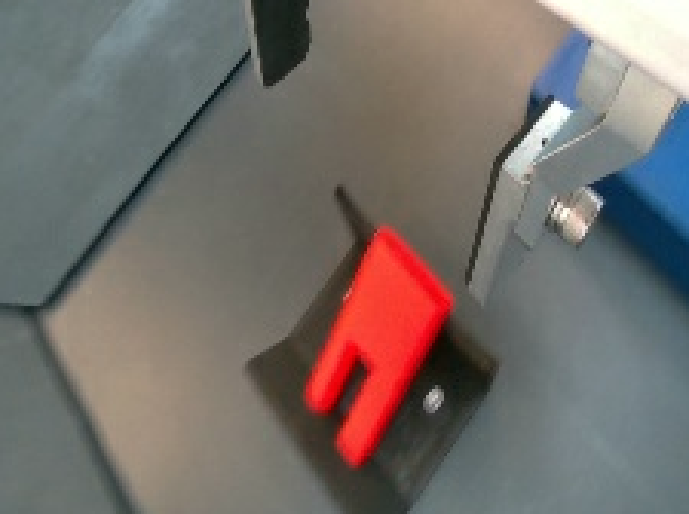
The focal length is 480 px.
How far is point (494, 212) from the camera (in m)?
0.120
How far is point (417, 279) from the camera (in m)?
0.256
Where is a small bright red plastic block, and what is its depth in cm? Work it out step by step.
Position in the image: (396, 307)
Opposite edges: (331, 328), (416, 370)
Span in the image = sqrt((416 - 331)^2 + (370 - 328)^2) = 95 px
Physical span ≈ 5.7 cm
Depth = focal length * physical span / span in the image = 480 * 5.7 / 95 = 28.8 cm
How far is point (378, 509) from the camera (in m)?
0.285
